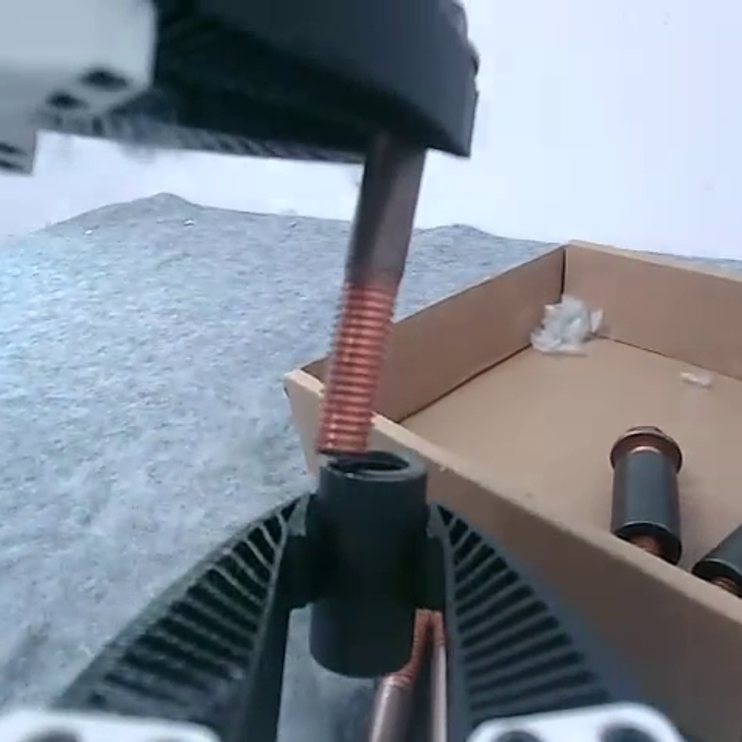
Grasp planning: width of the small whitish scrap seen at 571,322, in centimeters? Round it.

2

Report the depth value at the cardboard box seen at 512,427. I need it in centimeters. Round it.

26

